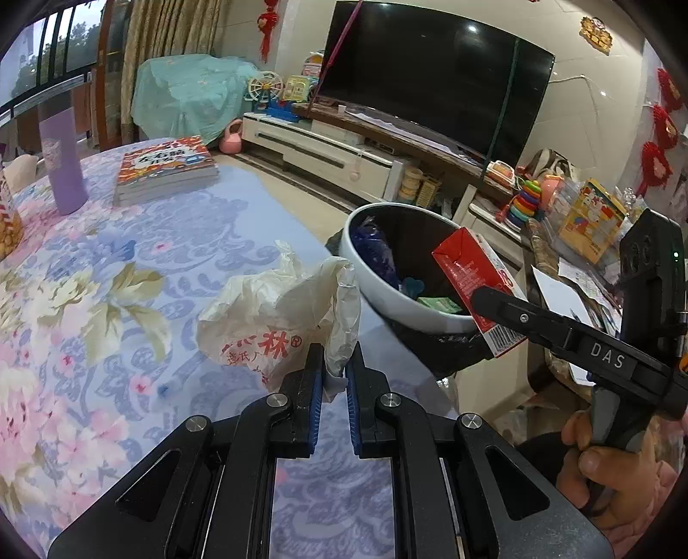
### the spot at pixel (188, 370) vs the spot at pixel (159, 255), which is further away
spot at pixel (159, 255)

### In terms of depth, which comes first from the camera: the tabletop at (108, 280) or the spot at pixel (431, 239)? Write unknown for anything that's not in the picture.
tabletop at (108, 280)

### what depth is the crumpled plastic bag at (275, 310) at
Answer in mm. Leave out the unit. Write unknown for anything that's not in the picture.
116

